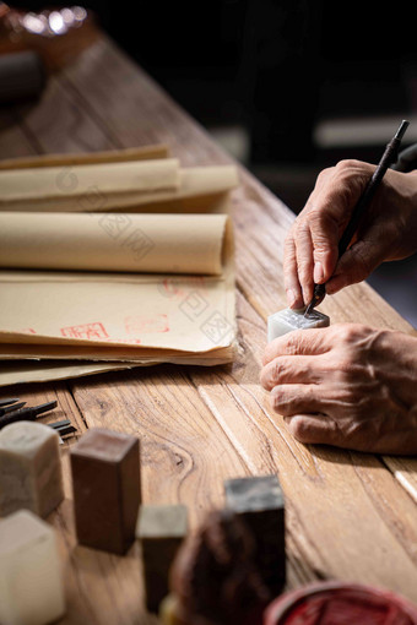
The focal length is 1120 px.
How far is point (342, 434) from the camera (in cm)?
58.6
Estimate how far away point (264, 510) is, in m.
0.503
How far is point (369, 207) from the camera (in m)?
0.701
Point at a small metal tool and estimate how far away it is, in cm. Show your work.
Location: (361, 206)
Edge pixels: (307, 314), (405, 120)
Size in pixels = sqrt((405 - 307)**2 + (314 - 120)**2) = 217 px
True size ~ 13.0 cm
Depth = focal length * true size / size in pixels = 1120 * 13.0 / 217 = 67.1 cm
